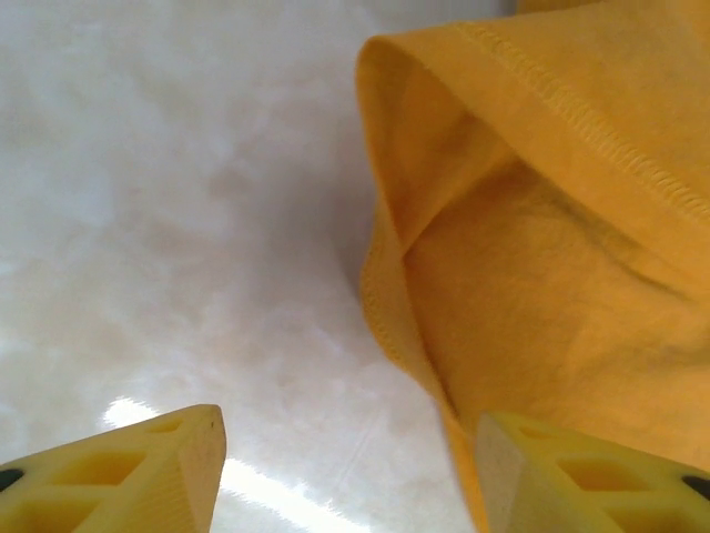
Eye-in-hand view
I'd like the distance from the camera to the surface at 464,463. -> 5.9 inches
Report the depth value at the surface at 516,233. -> 5.0 inches
How distant is the surface at 464,463 from the surface at 137,283? -> 4.9 inches
How far does the camera sit from the surface at 84,191? -> 5.5 inches
How far is the surface at 134,121 from where the picture was taken? -> 5.5 inches
